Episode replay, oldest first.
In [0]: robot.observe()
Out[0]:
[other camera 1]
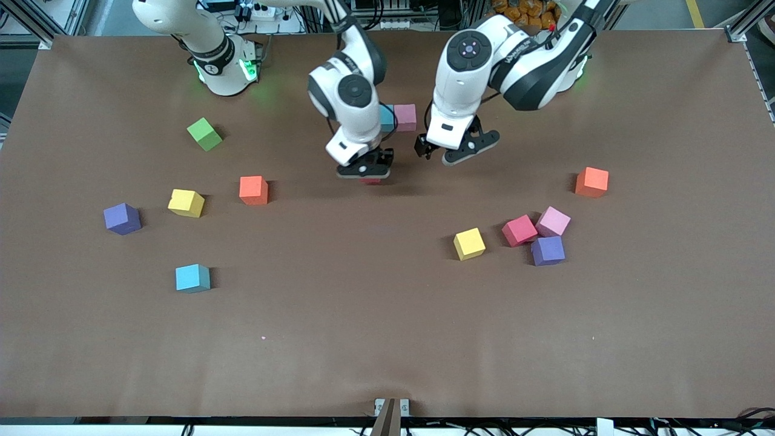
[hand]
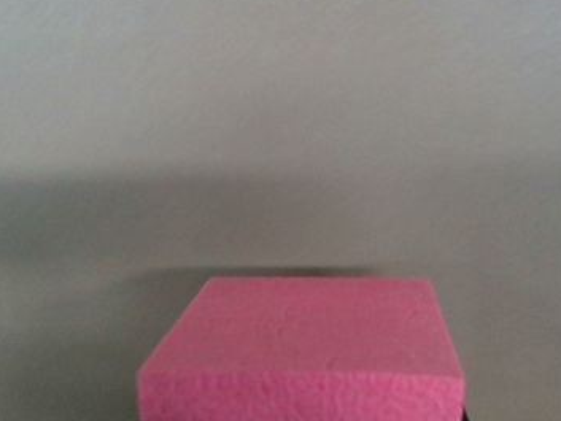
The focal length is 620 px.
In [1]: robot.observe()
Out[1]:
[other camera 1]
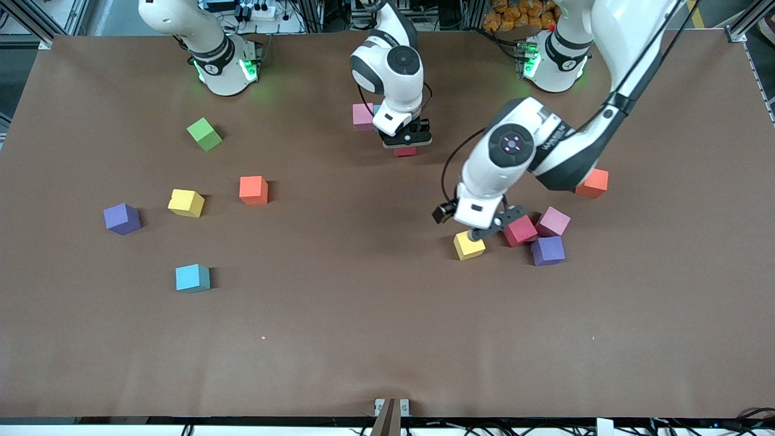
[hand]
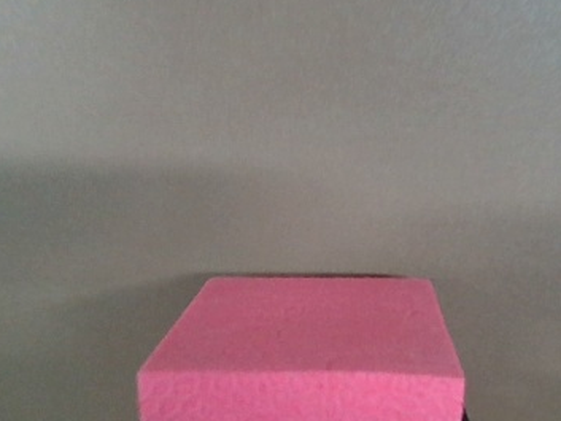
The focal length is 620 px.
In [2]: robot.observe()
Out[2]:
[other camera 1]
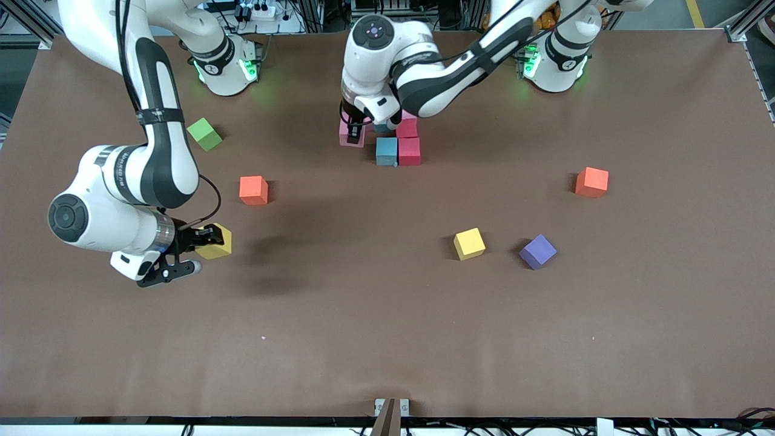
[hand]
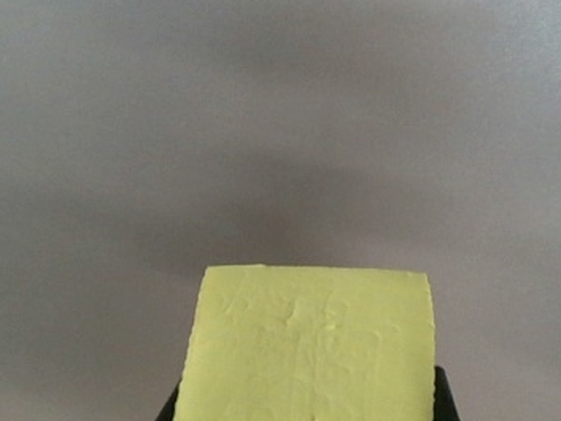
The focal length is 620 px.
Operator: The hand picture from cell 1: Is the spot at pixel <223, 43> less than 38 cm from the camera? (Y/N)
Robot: Y
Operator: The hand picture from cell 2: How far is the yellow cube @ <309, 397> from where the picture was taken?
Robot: Estimated at 12.7 cm.
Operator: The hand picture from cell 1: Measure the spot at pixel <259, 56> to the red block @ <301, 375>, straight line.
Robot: That's roughly 9.7 cm.
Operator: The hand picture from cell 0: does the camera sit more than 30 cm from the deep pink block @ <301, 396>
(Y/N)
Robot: N
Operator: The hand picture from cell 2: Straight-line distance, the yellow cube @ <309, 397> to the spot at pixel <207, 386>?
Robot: I get 2.1 cm.
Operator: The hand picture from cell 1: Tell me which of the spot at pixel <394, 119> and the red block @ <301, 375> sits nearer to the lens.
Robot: It looks like the red block @ <301, 375> is nearer.
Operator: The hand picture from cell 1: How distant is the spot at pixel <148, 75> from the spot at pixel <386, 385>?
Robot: I'd say 11.4 cm.
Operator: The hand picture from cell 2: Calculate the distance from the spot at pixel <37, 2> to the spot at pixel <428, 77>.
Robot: ~20.6 cm
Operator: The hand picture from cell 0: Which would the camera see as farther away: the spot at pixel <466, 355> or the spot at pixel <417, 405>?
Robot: The spot at pixel <466, 355>, by depth.
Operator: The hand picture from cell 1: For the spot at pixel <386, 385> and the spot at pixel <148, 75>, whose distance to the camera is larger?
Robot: The farther one is the spot at pixel <148, 75>.
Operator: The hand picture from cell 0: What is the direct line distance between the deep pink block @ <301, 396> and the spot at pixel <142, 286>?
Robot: Estimated: 12.1 cm.
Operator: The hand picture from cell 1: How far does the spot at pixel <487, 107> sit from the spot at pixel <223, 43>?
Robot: Straight line: 7.7 cm.
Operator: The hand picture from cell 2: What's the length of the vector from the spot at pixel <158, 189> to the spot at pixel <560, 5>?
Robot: I'd say 22.3 cm.
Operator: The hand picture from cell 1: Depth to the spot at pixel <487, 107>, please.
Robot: Maybe 16.9 cm.
